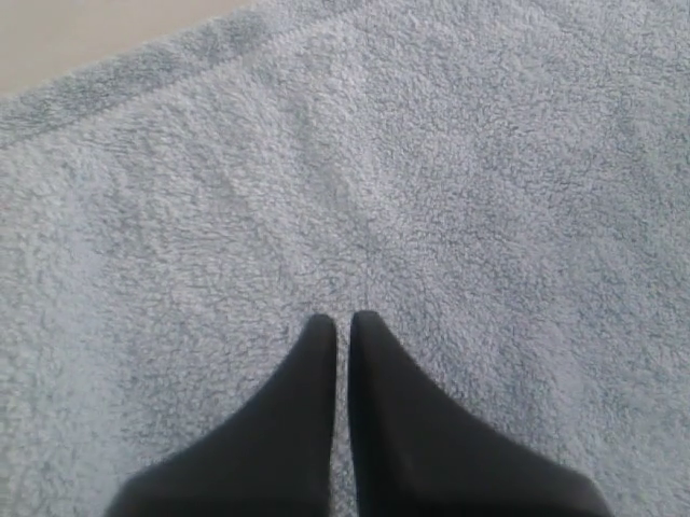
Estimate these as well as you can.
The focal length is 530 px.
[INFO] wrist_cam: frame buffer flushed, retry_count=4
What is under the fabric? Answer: A plain beige surface.
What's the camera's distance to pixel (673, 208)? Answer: Around 216 mm
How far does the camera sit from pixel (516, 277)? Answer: Around 192 mm
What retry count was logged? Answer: The logged retry count was 4.
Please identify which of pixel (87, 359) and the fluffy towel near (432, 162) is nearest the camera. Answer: Pixel (87, 359)
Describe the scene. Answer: A fluffy, pale blue-gray towel fills most of the view, with soft creases across it. A strip of plain beige surface shows at the top left, and two dark, blurry gripper fingers reach in from the bottom.
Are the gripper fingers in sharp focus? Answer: No, they're blurry.
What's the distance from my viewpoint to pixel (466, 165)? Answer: Around 205 mm
